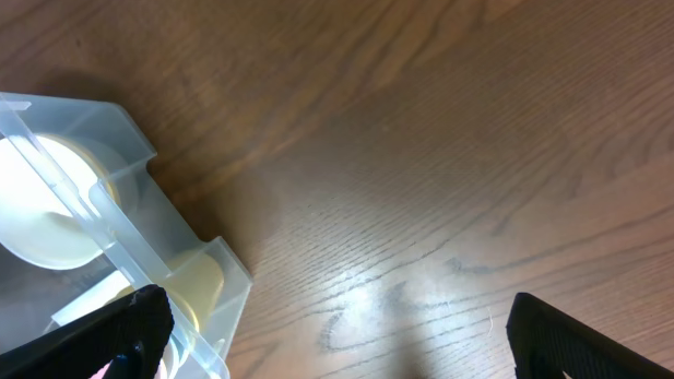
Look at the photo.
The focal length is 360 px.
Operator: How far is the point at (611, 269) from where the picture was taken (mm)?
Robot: Somewhere near 343 millimetres.
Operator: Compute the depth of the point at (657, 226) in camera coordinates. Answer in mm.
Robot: Its depth is about 328 millimetres.
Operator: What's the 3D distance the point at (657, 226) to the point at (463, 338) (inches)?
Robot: It's about 8.3 inches.
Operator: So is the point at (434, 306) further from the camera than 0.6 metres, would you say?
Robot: No
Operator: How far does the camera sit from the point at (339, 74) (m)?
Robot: 0.314 metres.
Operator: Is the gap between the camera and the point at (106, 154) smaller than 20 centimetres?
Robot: No
